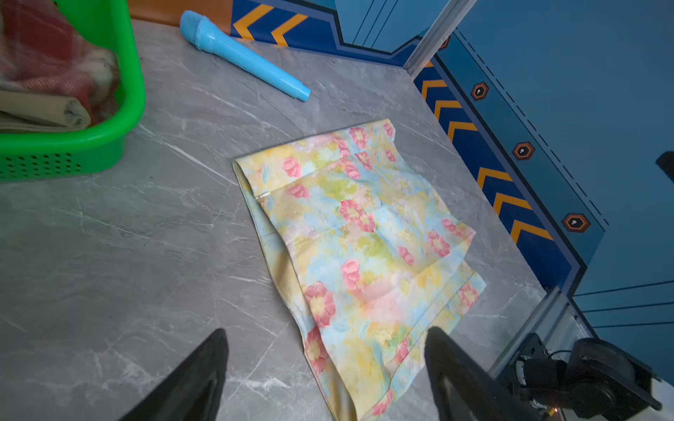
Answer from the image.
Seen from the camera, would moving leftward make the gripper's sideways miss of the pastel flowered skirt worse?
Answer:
Yes.
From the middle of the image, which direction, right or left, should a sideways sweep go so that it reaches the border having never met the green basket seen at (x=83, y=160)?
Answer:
Right.
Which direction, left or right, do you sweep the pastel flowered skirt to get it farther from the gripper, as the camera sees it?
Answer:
Right.
